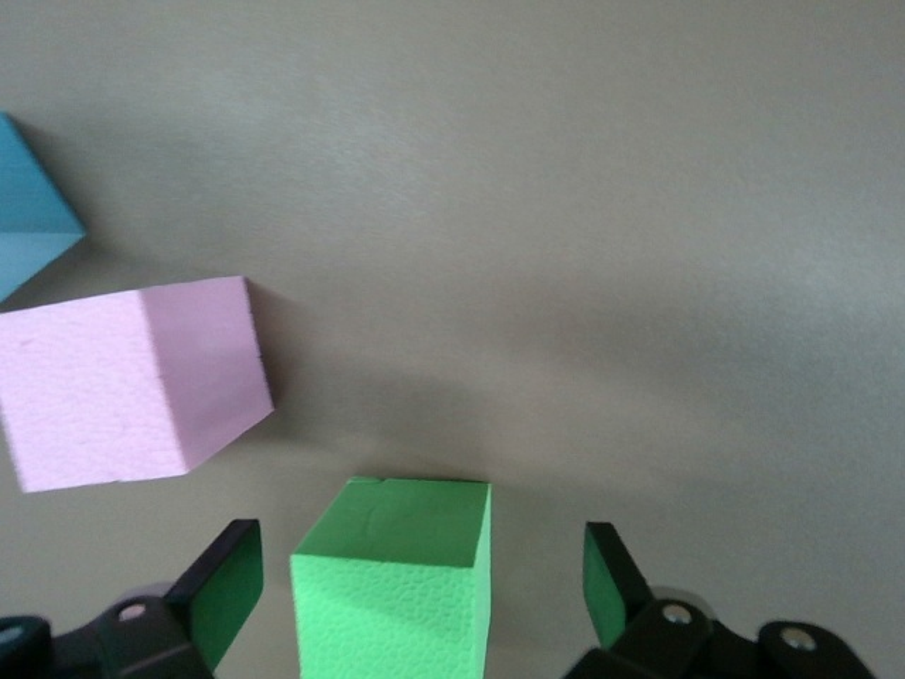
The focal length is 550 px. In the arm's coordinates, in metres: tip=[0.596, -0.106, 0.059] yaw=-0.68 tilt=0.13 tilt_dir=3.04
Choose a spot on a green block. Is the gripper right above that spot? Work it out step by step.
Green block: at (398, 580)
Where the gripper would land: (449, 470)
Gap right in the picture ≈ -0.009 m
Gap up in the picture ≈ -0.013 m
Picture right, in the arm's axes = (cos(yaw), sin(yaw)) = (cos(-0.68), sin(-0.68)) = (0.778, -0.629)
Picture up, in the arm's axes = (-sin(yaw), cos(yaw)) = (0.629, 0.778)
Move = gap right × picture right + gap up × picture up = -0.009 × (0.778, -0.629) + (-0.013) × (0.629, 0.778) = (-0.015, -0.004) m
Goal = tip + move = (0.596, -0.106) + (-0.015, -0.004) = (0.581, -0.110) m
Length of the move = √((-0.015)² + (-0.004)²) = 0.016 m
Lined up (within 0.02 m)? 0.016 < 0.02, so yes
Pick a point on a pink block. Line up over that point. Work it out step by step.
Pink block: at (135, 382)
Where the gripper would land: (449, 470)
Gap right in the picture ≈ -0.089 m
Gap up in the picture ≈ 0.050 m
Picture right, in the arm's axes = (cos(yaw), sin(yaw)) = (cos(-0.68), sin(-0.68)) = (0.778, -0.629)
Picture up, in the arm's axes = (-sin(yaw), cos(yaw)) = (0.629, 0.778)
Move = gap right × picture right + gap up × picture up = -0.089 × (0.778, -0.629) + 0.050 × (0.629, 0.778) = (-0.038, 0.095) m
Goal = tip + move = (0.596, -0.106) + (-0.038, 0.095) = (0.558, -0.011) m
Length of the move = √((-0.038)² + 0.095²) = 0.102 m
Lined up already (within 0.02 m)? 0.102 ≥ 0.02, so no
